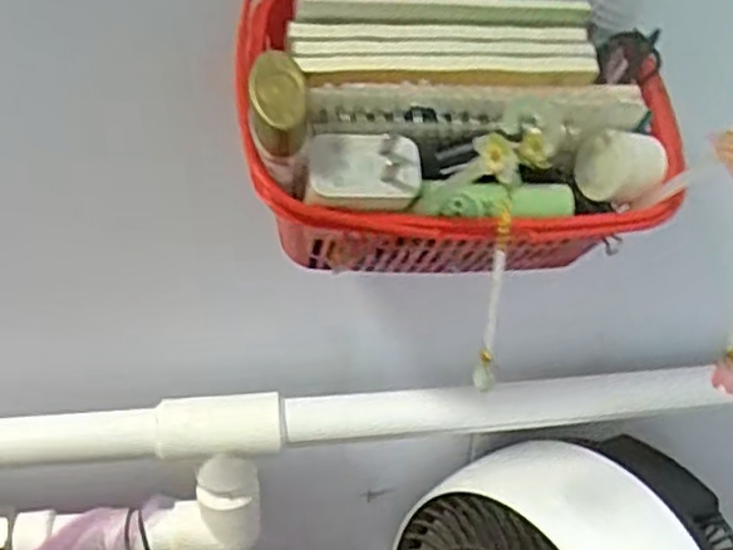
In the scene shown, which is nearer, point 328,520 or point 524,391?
point 524,391

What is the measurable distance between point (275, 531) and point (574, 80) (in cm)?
41.7

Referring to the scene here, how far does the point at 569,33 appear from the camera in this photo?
0.41 metres

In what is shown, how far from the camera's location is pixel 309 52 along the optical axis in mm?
386

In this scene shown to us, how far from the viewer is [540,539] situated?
491 mm

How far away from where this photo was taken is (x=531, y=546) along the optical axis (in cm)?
49.7

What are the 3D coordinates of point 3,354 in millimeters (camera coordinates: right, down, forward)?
(-274, 60, 612)

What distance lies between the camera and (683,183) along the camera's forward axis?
1.233ft

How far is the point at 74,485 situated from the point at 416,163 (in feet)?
1.08

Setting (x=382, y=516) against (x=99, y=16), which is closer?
(x=99, y=16)

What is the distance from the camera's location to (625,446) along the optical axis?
1.938 ft

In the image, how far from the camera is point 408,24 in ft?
1.30

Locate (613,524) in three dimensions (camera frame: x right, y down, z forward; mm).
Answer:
(152, 154, 495)

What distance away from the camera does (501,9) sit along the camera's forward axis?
0.41 meters

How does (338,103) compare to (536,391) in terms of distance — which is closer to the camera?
(338,103)

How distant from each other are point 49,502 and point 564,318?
0.38 m

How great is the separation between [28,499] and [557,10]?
0.45m

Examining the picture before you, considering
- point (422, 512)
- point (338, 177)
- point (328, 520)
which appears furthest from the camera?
point (328, 520)

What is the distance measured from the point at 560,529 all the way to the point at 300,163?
0.942 ft

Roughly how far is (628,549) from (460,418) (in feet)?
0.43

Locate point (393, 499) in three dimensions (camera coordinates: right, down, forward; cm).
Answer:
(2.3, 19.1, 68.6)

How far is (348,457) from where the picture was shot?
1.870ft

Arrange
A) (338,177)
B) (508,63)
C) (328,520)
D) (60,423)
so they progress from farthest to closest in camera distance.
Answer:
1. (328,520)
2. (60,423)
3. (508,63)
4. (338,177)
